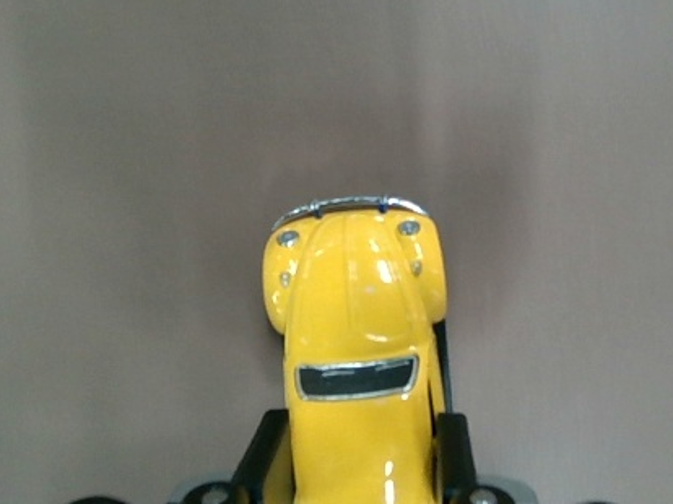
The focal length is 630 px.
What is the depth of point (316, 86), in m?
0.165
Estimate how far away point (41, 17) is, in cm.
16.3
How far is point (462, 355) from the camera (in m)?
0.174
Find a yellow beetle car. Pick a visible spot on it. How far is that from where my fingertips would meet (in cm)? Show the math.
Where the fingertips would meet: at (369, 449), depth ≈ 16.4 cm
Yellow beetle car: at (353, 282), depth ≈ 14.2 cm
Ahead = object depth - fingertip depth = 14.2 - 16.4 = -2.2 cm
Right of the fingertips ≈ -0.2 cm
Down from the fingertips ≈ -4.6 cm
Straight-line distance = sqrt(ahead^2 + right^2 + down^2) = sqrt((-2.2)^2 + (-0.2)^2 + (-4.6)^2) = 5.1 cm
